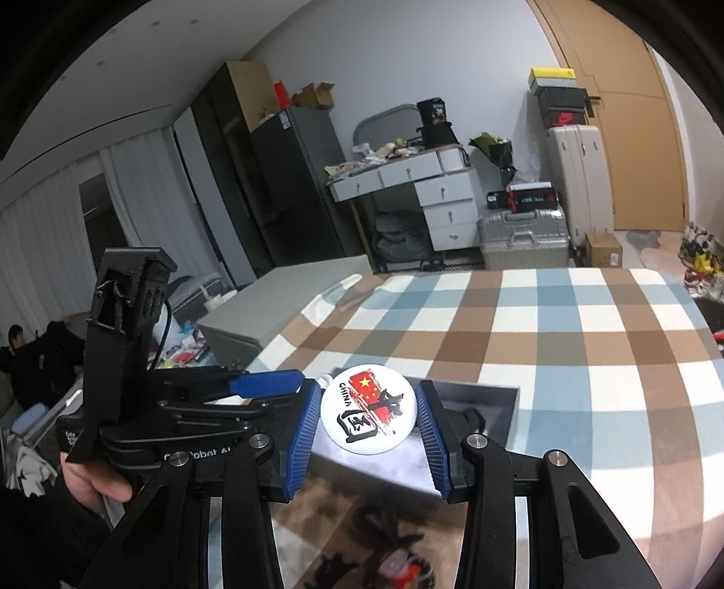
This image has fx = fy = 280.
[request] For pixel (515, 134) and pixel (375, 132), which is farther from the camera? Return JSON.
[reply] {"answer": "pixel (375, 132)"}
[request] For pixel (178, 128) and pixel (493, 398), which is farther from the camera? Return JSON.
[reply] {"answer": "pixel (178, 128)"}
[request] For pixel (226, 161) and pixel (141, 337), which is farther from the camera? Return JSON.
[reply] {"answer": "pixel (226, 161)"}
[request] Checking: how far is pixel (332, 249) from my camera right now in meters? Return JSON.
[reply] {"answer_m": 2.10}
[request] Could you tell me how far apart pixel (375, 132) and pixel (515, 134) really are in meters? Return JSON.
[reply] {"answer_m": 1.03}
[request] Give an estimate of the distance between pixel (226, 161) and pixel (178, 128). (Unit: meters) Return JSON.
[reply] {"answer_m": 1.05}
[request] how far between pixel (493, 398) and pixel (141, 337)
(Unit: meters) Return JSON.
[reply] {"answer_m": 0.24}
